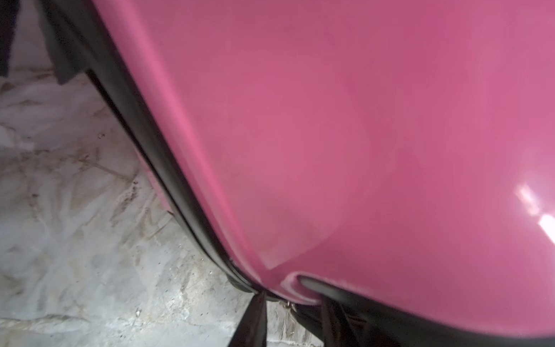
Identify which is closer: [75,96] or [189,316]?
[75,96]

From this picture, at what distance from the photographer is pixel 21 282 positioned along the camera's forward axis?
0.158 metres

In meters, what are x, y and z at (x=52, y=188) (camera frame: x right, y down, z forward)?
(-0.142, 0.008, 0.166)

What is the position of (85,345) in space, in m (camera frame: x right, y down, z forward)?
(-0.127, 0.107, 0.174)

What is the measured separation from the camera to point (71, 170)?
171mm

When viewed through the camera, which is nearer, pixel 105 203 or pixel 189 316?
pixel 105 203

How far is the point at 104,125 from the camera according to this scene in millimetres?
181

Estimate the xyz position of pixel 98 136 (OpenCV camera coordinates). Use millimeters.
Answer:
(-124, -24, 179)

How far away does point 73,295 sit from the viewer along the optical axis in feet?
0.560

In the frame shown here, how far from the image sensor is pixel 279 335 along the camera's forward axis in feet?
0.874

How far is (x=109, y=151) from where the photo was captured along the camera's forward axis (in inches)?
7.20

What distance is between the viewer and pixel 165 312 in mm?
202

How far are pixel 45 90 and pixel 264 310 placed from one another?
0.189m

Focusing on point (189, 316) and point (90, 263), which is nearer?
point (90, 263)

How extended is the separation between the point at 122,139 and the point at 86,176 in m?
0.032

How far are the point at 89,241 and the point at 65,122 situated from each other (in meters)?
0.076

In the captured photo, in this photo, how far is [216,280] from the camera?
0.741 ft

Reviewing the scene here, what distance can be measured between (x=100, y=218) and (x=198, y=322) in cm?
11.3

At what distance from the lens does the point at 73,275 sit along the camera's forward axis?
171 millimetres

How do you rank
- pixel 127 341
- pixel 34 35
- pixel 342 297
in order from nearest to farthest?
pixel 342 297, pixel 34 35, pixel 127 341

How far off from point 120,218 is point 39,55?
0.109m

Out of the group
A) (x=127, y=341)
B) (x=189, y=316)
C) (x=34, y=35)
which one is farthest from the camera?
(x=189, y=316)

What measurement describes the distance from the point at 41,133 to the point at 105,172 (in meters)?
0.039
